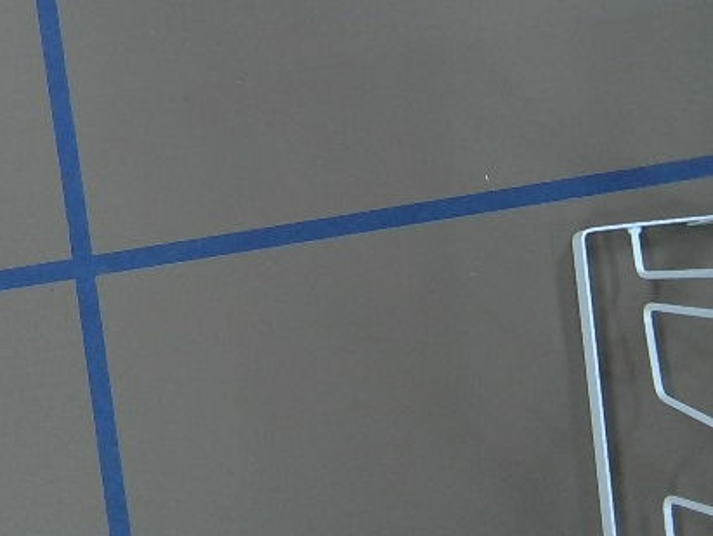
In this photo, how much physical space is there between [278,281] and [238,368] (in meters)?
0.046

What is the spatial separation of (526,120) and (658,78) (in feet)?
0.222

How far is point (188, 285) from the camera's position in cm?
39.2

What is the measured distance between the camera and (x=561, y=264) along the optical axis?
398 mm

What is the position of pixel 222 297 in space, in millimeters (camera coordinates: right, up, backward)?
(-66, -14, -392)

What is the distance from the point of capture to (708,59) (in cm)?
40.3

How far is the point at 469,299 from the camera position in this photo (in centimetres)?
39.6

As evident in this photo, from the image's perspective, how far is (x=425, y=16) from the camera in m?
0.400

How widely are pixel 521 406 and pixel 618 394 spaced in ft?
0.153

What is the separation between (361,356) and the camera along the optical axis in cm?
39.3

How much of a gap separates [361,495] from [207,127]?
0.638 feet

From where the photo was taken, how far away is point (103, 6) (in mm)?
395

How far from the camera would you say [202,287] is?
392mm

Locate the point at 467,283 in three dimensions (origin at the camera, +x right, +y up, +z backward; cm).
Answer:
(5.4, -0.7, -39.6)

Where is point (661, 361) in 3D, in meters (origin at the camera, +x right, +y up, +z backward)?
(0.145, -0.045, -0.397)

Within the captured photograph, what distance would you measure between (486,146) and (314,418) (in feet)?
0.515

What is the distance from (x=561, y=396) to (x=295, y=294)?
13.6cm

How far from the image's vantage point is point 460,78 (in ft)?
1.309
